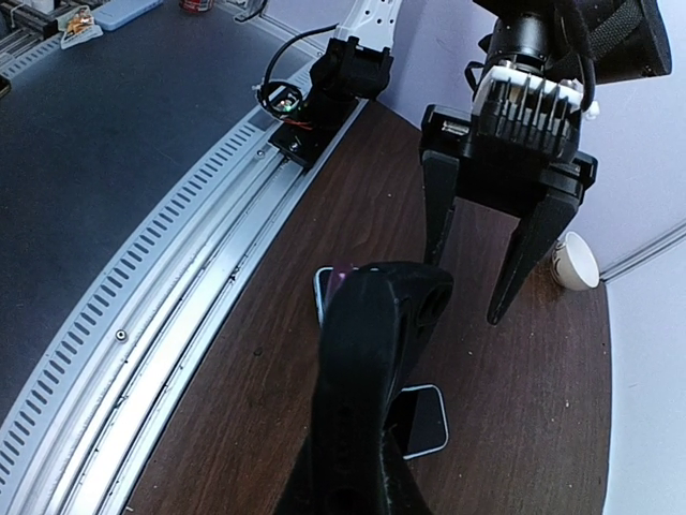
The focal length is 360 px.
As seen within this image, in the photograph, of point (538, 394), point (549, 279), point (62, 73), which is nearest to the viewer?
point (62, 73)

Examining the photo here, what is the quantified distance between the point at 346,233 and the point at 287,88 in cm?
26.8

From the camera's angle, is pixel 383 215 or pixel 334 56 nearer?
pixel 334 56

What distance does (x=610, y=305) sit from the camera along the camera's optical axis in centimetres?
71.7

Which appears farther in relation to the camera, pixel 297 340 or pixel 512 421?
pixel 512 421

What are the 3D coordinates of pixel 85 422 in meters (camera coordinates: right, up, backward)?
(-0.225, -0.143, -0.231)

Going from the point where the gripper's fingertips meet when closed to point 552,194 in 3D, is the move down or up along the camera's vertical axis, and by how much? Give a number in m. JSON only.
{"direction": "up", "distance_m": 0.084}

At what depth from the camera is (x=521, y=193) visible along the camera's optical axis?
182mm

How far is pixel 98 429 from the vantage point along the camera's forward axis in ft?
0.77

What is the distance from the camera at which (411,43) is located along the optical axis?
0.56 m

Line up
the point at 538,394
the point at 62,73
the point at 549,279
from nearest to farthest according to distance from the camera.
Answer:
the point at 62,73
the point at 538,394
the point at 549,279

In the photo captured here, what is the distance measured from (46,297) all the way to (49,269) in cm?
2.8

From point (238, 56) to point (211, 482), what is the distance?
1.916ft

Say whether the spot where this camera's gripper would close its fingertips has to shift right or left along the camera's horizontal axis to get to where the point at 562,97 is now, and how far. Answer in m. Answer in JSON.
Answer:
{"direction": "right", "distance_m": 0.067}

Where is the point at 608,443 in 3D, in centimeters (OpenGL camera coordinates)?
(49.4, -35.9, -50.4)

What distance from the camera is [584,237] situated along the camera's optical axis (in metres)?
0.74

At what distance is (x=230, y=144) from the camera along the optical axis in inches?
16.94

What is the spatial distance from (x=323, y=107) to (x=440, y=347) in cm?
35.2

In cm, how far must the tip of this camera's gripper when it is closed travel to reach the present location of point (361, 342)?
5.7

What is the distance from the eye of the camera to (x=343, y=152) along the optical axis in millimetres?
515

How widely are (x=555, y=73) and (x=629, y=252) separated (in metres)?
0.81

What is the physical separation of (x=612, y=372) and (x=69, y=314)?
2.965ft

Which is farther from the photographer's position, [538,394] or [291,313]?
[538,394]

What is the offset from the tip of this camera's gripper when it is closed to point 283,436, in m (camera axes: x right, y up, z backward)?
(-0.062, -0.114, -0.215)

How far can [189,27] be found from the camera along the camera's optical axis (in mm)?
500

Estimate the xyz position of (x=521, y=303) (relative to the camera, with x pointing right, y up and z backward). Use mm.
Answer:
(281, -79, -543)

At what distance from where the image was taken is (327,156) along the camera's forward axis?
49.9 cm
